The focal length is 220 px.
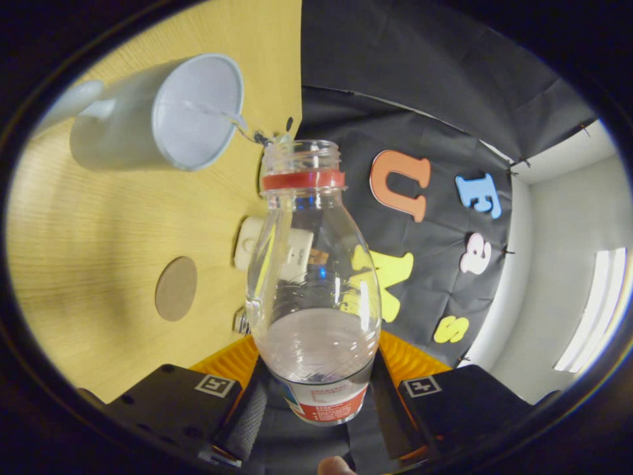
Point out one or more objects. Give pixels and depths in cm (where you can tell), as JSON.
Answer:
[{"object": "red ring", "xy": [303, 179]}, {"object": "white cup", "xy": [162, 115]}, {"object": "thin clear stream", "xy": [217, 111]}, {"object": "clear plastic bottle", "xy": [314, 277]}, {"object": "light wooden table", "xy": [90, 264]}, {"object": "round brown coaster", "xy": [176, 288], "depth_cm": 31.4}]

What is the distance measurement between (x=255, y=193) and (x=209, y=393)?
2.032 ft

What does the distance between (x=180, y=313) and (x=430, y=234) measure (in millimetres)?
1010

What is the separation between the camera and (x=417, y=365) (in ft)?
0.266

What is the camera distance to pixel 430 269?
922 mm

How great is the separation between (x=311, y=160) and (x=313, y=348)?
90mm

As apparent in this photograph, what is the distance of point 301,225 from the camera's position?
0.276 feet

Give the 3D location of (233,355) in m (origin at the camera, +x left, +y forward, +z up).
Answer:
(0.047, 0.097, -0.075)

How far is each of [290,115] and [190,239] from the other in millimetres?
622

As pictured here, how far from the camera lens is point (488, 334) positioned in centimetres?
108.3

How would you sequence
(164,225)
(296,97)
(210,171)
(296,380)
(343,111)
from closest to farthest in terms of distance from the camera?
(296,380) < (164,225) < (210,171) < (296,97) < (343,111)

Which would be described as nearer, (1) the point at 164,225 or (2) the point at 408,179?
(1) the point at 164,225

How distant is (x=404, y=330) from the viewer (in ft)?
2.957

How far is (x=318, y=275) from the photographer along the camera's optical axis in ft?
0.269

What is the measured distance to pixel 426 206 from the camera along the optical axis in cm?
91.9

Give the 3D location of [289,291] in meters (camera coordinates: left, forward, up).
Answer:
(0.011, 0.082, -0.024)

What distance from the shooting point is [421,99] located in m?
0.739

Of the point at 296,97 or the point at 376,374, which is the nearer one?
the point at 376,374
